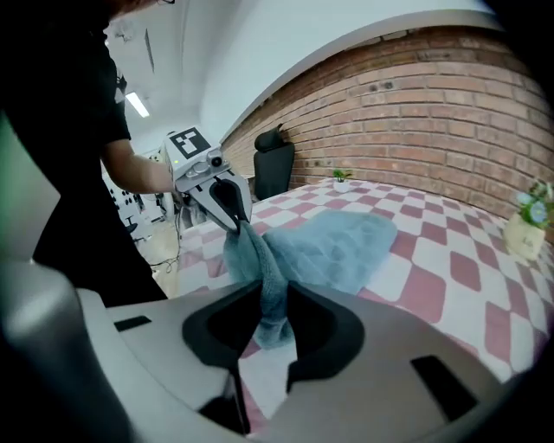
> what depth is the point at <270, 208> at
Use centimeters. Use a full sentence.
Looking through the camera, the point at <270, 208> is about 44.9 cm away.
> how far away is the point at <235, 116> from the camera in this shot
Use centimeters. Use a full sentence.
The distance from the camera to the point at <235, 116> is 121.6 cm.
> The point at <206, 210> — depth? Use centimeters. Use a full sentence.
The distance from the camera to the point at <206, 210> is 18.2 cm.
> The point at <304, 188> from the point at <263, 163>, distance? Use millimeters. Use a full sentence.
Measured point to point, the point at <304, 188> and the point at <263, 163> are 595 mm apart.
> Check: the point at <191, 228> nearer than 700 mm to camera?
yes
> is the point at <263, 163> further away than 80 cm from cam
yes
